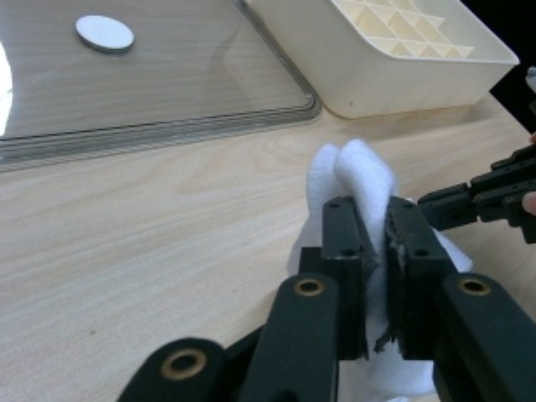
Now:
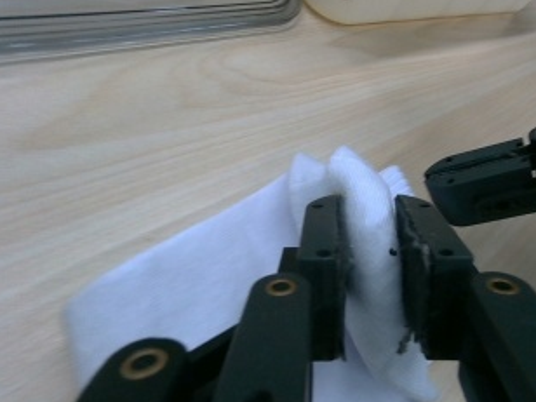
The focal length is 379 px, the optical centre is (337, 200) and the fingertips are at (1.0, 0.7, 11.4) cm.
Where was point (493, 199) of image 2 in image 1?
[451, 214]
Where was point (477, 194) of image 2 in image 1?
[444, 211]
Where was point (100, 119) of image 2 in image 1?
[214, 176]
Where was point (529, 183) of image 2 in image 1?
[469, 205]
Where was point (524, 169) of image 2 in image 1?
[466, 197]
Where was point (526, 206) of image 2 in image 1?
[468, 216]
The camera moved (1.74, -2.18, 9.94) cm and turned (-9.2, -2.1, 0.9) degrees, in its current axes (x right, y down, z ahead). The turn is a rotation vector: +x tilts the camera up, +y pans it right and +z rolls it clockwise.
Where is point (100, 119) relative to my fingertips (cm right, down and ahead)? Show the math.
Same point in image 1: (214, 176)
Lens distortion: small
Corrected for the turn = (214, 176) rotated by (9.2, 2.1, -0.9) degrees = (226, 116)
Parallax in x = 226 - 100 = 126 px
Pixels from centre = 226 - 337 = -111 px
Depth = (focal length * move right - pixels from centre * move ahead) / parallax = (379 * 1.74 - (-111) * 9.94) / 126 = (659.46 - (-1103.34)) / 126 = 1762.8 / 126 = 14.0 cm
Right of the camera = (x - centre x) * depth / focal length = (100 - 337) * 14.0 / 379 = -8.8 cm
Down from the camera = (y - centre y) * depth / focal length = (119 - 200) * 14.0 / 379 = -3.0 cm
Offset = (right, down, depth) - fingertips = (-8.8, -3.0, 14.0) - (1.0, 0.7, 11.4) = (-9.8, -3.7, 2.6) cm
Between the fingers? no
